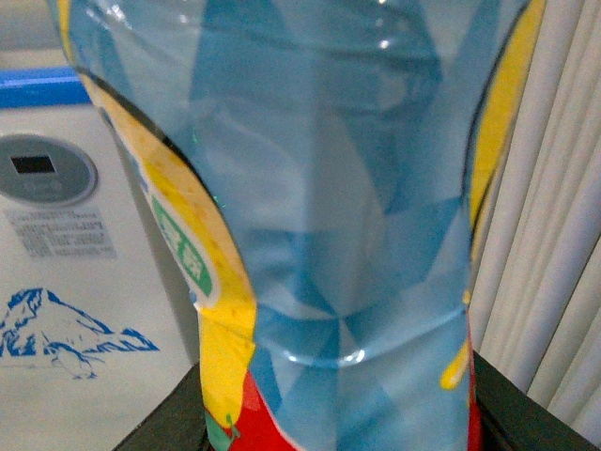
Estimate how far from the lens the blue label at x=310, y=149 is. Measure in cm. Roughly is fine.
The camera is 6 centimeters from the blue label at x=310, y=149.
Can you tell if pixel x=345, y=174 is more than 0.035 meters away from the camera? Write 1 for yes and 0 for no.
1
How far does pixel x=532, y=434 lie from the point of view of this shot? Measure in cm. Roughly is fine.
I'd estimate 6 centimeters.
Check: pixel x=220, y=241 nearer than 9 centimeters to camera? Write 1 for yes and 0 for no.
1
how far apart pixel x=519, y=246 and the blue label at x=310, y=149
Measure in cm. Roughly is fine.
Best guess: 47 centimeters.
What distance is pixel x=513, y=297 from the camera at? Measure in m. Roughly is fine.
Close to 0.46 meters.
